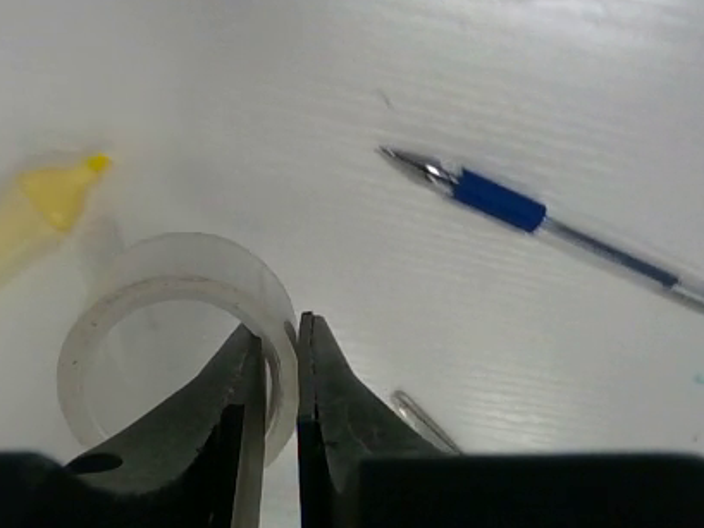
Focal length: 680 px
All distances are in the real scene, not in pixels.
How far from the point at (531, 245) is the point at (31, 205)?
Just about 6.3 inches.

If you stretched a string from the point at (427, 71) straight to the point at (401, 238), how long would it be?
About 2.1 inches, straight-line.

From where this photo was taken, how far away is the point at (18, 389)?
Roughly 9.1 inches from the viewpoint.

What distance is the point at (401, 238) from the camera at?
That's 8.8 inches.

